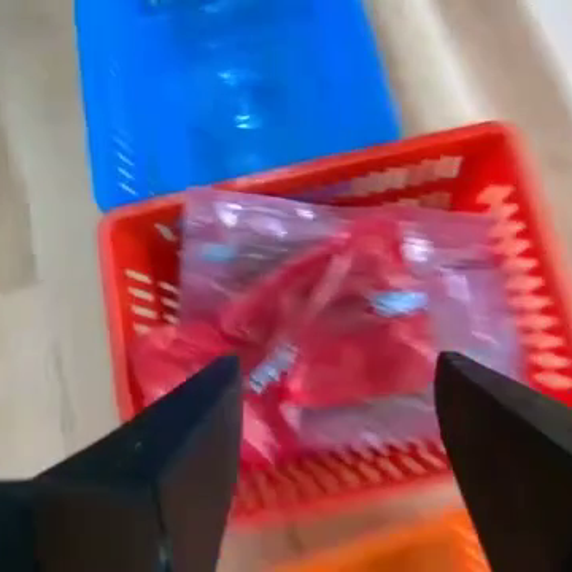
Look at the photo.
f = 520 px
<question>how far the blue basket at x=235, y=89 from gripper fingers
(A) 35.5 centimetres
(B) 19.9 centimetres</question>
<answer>B</answer>
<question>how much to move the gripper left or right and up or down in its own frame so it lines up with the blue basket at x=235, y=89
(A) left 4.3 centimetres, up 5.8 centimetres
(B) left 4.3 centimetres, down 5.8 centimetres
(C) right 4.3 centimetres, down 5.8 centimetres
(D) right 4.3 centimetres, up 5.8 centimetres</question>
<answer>A</answer>
